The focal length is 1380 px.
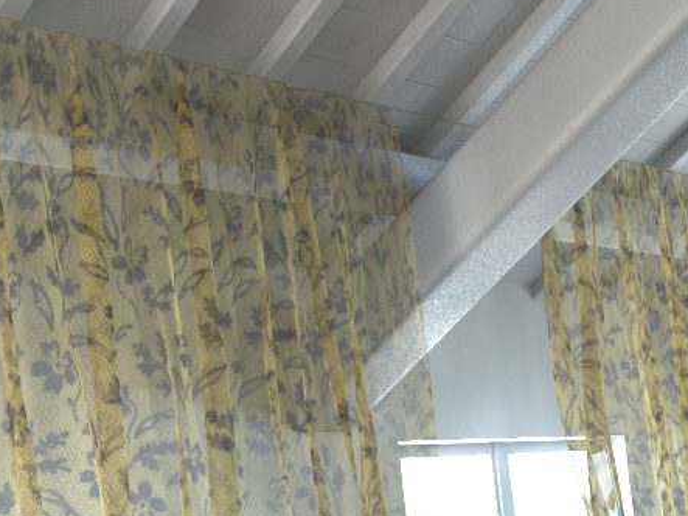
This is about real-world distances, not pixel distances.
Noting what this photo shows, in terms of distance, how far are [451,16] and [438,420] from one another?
1868mm

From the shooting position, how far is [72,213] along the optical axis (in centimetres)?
897

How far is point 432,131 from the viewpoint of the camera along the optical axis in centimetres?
486

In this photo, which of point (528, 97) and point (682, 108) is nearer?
point (528, 97)

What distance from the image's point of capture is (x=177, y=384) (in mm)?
9004

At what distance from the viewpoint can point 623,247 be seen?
1560 cm

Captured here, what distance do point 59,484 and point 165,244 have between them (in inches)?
64.0

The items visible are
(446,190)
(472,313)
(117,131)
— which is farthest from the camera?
(117,131)

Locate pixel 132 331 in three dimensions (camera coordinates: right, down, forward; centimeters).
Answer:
(-134, 48, 905)

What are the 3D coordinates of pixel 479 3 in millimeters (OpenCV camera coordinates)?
(433, -810, 4421)

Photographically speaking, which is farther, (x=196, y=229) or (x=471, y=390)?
(x=196, y=229)

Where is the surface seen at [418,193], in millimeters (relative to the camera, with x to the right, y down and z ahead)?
(252, -216, 4640)

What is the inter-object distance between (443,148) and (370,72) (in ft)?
1.69

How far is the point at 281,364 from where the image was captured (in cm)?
925

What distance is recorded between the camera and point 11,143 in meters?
8.98

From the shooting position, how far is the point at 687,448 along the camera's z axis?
51.8ft

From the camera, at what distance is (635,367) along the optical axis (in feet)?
36.6

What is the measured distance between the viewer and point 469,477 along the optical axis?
582 centimetres

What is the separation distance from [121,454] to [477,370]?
281 inches

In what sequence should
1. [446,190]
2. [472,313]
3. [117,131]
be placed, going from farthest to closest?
[117,131]
[472,313]
[446,190]

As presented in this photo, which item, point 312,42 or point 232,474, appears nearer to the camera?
point 312,42

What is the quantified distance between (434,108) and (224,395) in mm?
8898

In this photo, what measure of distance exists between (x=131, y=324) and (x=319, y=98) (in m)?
2.03
